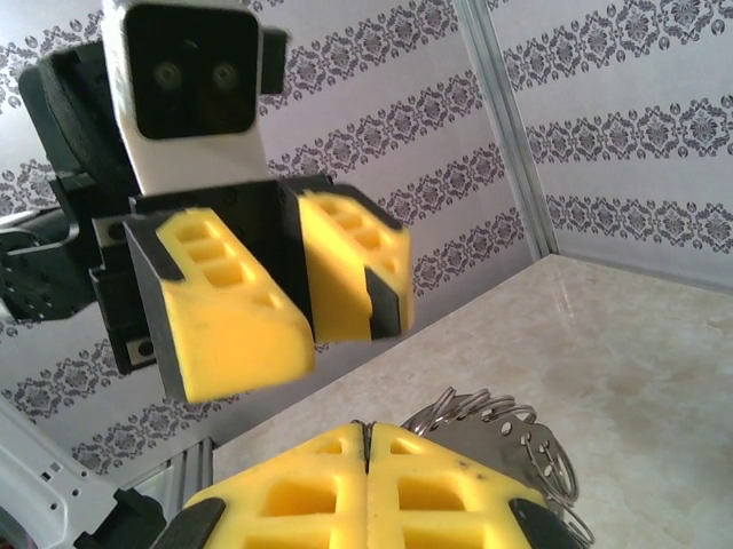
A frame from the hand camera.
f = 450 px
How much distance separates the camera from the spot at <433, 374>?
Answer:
0.673 meters.
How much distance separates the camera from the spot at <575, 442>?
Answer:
0.463 meters.
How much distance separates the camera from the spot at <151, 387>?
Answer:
0.729 meters.
